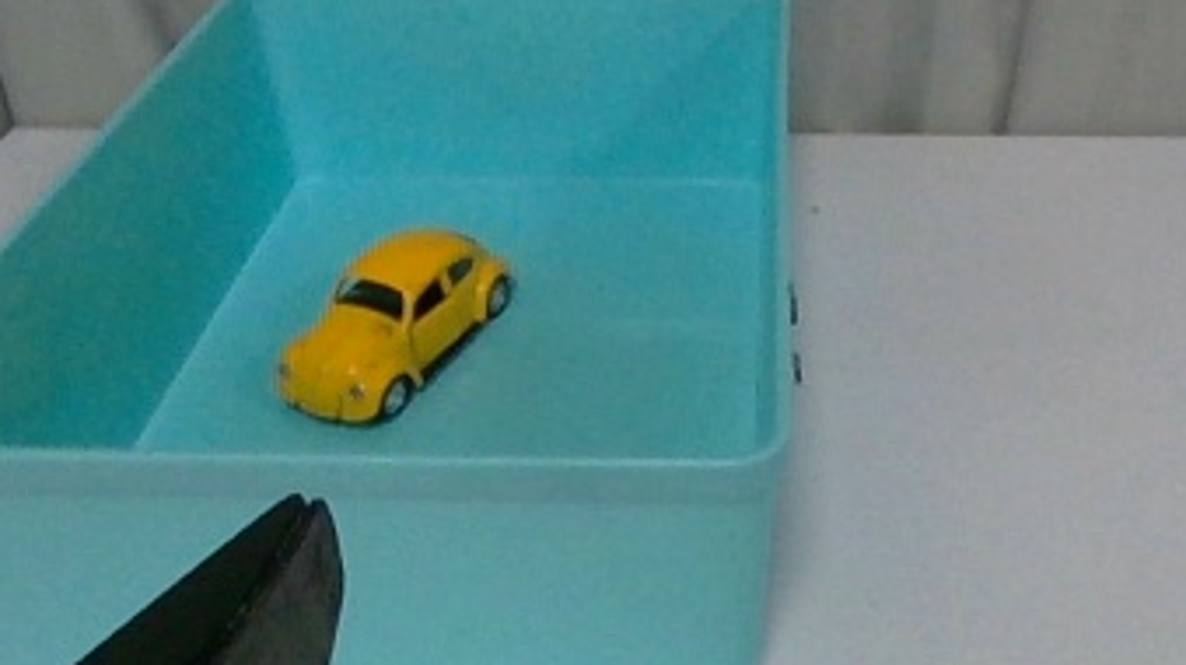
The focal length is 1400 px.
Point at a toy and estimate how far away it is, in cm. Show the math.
Location: (425, 288)
Edges: (303, 410), (471, 242)
Apparent span = sqrt((471 - 303)**2 + (410 - 242)**2) = 238 px
Real span ~ 8.7 cm
Distance = focal length * real span / apparent span = 1400 * 8.7 / 238 = 51.2 cm
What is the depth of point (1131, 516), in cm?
46.9
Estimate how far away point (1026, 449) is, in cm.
50.2
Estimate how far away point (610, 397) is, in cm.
52.0
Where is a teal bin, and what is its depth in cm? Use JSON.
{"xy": [152, 418], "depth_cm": 49.8}
